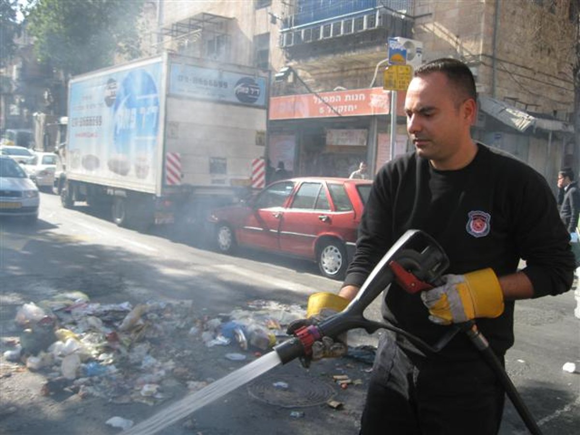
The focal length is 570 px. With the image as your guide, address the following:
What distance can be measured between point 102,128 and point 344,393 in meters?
11.4

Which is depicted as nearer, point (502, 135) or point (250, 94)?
point (250, 94)

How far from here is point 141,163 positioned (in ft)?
39.5

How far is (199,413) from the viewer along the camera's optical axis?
12.5ft

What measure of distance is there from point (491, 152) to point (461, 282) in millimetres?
540

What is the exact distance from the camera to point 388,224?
2.26 meters

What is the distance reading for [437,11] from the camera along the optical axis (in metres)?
16.7

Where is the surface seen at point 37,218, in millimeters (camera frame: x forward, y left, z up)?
(12961, 5715, -16)

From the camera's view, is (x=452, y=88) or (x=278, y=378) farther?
(x=278, y=378)

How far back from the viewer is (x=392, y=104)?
9758 mm

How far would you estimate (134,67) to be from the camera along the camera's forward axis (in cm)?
1211

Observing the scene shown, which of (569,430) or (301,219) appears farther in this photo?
(301,219)

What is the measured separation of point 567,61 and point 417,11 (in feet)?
15.9

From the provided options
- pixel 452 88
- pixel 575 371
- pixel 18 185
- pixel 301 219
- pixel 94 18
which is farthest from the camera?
pixel 94 18

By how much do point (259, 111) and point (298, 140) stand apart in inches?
304

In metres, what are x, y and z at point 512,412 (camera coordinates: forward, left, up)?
(4.05, -1.58, -1.38)

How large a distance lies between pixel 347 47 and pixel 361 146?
11.4 feet

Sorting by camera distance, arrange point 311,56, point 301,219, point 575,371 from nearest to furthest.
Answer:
point 575,371 → point 301,219 → point 311,56

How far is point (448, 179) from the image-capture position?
2.08 meters

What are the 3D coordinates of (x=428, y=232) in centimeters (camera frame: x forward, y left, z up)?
(207, -50, -5)

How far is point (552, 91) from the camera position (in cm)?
1870

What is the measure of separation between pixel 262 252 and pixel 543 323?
5229 mm

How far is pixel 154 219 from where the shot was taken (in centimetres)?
1146
